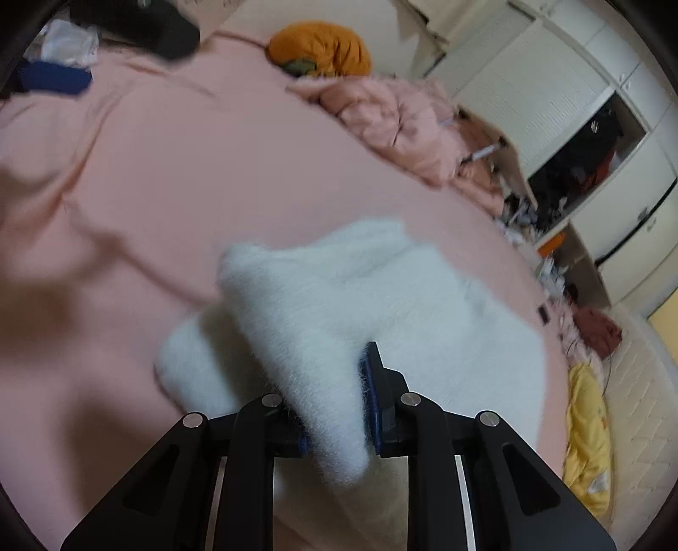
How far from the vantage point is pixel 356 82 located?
0.461 m

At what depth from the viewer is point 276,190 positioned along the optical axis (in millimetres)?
236

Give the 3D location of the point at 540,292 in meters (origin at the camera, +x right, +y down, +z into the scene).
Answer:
(1.010, 0.043, 1.008)

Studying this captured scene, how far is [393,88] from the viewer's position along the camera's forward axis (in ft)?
2.110

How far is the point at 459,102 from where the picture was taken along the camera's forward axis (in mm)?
1188

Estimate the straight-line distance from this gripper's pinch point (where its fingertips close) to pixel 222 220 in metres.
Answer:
0.130

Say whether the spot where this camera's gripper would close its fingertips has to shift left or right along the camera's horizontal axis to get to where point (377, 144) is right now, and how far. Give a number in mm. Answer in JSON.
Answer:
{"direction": "right", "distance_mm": 86}

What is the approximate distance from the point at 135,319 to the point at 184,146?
0.175 metres

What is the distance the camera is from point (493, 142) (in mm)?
797

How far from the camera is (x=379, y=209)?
0.343 meters

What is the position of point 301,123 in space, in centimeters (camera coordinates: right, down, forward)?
(-6.3, -27.5, 38.2)

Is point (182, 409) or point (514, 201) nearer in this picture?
point (182, 409)

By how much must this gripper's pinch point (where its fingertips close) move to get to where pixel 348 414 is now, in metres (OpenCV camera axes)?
(0.002, 0.006, -0.052)

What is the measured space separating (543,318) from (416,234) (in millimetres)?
744

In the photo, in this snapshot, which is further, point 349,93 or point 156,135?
point 349,93

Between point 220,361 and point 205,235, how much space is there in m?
0.095

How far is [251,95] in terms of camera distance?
0.345m

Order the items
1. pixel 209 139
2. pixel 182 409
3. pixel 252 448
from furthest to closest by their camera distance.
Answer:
pixel 209 139 > pixel 182 409 > pixel 252 448

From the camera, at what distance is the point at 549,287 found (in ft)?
3.813

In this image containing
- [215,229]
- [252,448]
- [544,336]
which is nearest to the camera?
[252,448]

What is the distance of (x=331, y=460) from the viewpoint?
7.1 cm

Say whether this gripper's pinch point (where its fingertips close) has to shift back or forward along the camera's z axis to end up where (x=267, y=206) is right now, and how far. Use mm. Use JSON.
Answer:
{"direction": "forward", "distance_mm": 86}

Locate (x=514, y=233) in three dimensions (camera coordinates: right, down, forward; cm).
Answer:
(97.2, -27.5, 117.4)

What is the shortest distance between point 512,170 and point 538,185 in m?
0.417

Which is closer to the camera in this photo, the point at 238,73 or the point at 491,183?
the point at 238,73

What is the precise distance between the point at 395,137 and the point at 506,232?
982 mm

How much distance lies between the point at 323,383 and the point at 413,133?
0.590 metres
